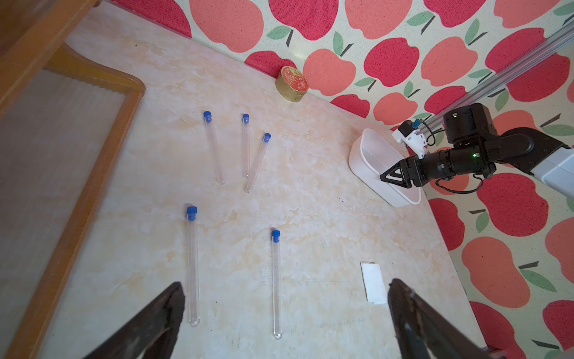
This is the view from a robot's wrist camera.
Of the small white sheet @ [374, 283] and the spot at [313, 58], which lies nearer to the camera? It's the small white sheet @ [374, 283].
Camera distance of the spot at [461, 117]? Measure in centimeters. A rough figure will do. About 39 cm from the camera.
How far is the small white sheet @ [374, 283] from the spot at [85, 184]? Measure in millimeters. 559 mm
